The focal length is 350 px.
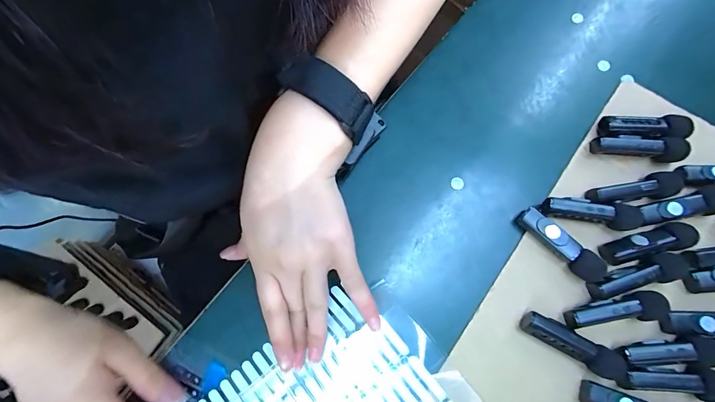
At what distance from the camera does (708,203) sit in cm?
25.1

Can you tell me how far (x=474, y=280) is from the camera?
0.257m

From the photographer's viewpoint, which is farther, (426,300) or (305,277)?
(426,300)

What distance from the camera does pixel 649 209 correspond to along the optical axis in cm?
25.5

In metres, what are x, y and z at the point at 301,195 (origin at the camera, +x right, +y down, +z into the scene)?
(-0.032, -0.003, 0.201)

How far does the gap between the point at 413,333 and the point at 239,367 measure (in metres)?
0.123

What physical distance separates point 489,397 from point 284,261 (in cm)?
16.4

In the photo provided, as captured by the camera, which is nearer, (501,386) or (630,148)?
(501,386)

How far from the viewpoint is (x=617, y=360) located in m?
0.225

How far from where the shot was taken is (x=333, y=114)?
19.5 centimetres

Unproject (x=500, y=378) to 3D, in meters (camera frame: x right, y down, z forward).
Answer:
(0.097, 0.120, 0.236)

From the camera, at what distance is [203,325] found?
9.73 inches

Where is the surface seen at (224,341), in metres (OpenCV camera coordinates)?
(-0.094, 0.099, 0.245)

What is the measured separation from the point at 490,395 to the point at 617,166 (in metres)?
0.198

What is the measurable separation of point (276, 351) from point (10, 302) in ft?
0.529

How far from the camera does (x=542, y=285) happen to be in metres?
0.253

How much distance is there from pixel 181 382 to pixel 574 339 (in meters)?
0.265

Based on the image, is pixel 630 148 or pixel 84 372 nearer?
pixel 84 372

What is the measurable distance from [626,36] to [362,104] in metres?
0.280

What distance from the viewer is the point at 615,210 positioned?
249mm

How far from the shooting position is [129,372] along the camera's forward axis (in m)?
0.215
